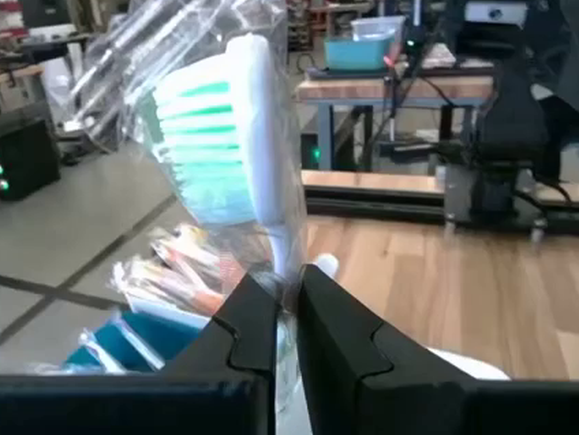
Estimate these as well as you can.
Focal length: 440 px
(1) Find the real distance, not the image one, between the spot at (527, 286) and the spot at (508, 103).
Solution: 22.5 cm.
(2) I need to know which of the spot at (508, 103) and the spot at (167, 304) is farther from the camera.
Solution: The spot at (508, 103).
(3) checking depth order, the spot at (99, 263) or the spot at (527, 286) nearer the camera?
Solution: The spot at (527, 286).
(4) Does the spot at (257, 349) lie beyond 20 cm of the camera? Reply YES or NO.
Solution: NO.
(5) Taking depth into account, what's the distance between the spot at (15, 162) and the spot at (99, 263)?
Solution: 143.0 cm.
(6) Tell me: the spot at (419, 178) or the spot at (15, 162), which is nearer the camera?
Solution: The spot at (419, 178).
(7) Tell me how far it is between the spot at (419, 178) and the spot at (257, 349).
Solution: 80.1 cm.
